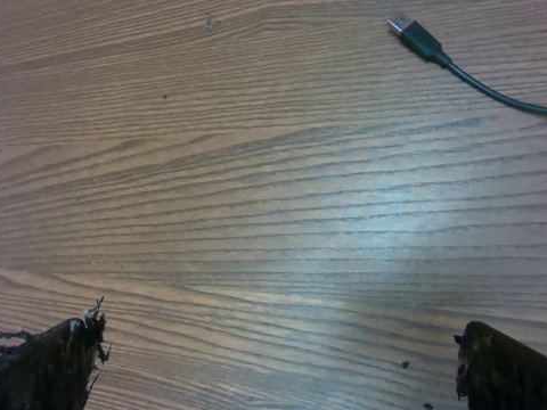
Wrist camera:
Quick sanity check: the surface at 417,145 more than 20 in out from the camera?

No

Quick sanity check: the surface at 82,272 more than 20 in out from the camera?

No

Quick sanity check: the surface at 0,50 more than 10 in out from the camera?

Yes

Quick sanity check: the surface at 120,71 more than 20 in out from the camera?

No

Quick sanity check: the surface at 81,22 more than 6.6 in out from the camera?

Yes

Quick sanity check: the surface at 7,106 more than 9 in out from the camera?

Yes

